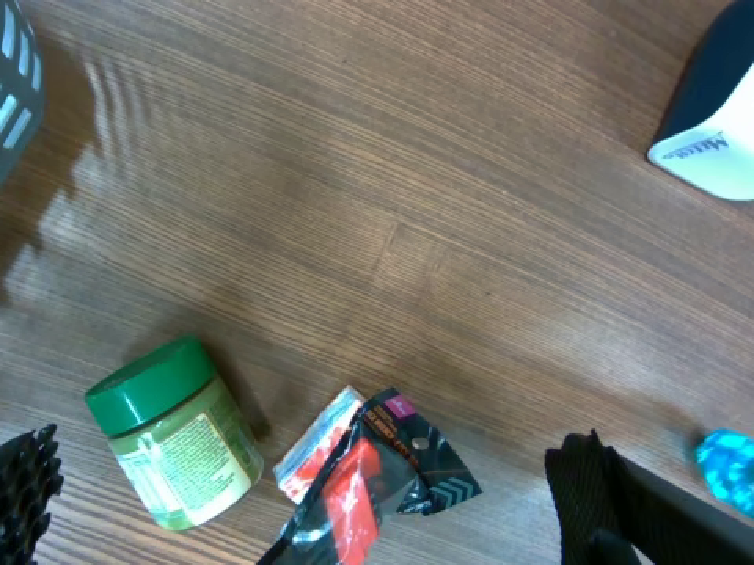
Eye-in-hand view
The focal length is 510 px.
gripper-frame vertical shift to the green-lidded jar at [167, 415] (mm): 92 down
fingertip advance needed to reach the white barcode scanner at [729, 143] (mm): 236
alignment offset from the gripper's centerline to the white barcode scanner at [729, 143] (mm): 255 right and 15 up
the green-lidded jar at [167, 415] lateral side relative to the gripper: left
